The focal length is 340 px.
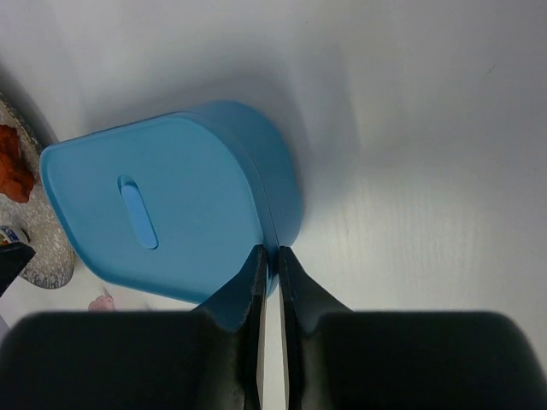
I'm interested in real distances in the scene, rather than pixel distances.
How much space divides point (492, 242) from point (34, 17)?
321mm

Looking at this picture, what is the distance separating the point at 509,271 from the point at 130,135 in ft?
0.646

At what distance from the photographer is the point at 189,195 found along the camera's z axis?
0.166 meters

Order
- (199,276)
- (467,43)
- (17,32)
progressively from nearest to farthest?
1. (467,43)
2. (199,276)
3. (17,32)

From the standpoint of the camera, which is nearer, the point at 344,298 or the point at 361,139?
the point at 361,139

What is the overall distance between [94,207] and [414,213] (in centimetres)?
19.2

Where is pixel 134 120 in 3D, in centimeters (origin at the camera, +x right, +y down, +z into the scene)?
(-9.9, -6.2, 23.2)

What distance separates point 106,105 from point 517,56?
242 mm

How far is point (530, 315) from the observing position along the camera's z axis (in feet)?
0.528

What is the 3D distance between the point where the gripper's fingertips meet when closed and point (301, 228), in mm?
57

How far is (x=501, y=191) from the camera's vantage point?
14.4 cm

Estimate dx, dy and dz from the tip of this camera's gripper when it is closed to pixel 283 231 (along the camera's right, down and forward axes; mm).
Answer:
(5, -7, 26)

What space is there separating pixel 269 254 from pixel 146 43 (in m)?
0.156

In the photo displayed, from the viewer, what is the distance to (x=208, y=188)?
0.157 meters

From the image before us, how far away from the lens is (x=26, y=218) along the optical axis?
0.369 metres

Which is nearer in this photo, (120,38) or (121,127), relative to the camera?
(121,127)

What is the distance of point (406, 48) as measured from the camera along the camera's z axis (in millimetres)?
138

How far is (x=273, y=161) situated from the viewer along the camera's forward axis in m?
0.167

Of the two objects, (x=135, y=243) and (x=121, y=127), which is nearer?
(x=121, y=127)

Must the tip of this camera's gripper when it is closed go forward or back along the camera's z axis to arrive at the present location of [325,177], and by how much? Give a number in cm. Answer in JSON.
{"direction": "forward", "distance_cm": 3.2}

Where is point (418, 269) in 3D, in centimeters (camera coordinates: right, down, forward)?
(7.6, 3.3, 17.9)

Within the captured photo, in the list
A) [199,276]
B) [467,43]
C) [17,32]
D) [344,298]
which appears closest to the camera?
[467,43]

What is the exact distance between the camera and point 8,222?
399mm

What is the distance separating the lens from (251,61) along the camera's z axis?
0.565ft

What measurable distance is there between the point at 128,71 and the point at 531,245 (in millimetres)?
244

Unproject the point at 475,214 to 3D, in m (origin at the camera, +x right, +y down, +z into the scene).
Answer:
(0.092, 0.003, 0.153)

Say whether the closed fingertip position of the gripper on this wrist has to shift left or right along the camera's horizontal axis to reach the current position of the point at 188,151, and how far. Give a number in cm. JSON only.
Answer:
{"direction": "left", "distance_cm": 3.9}
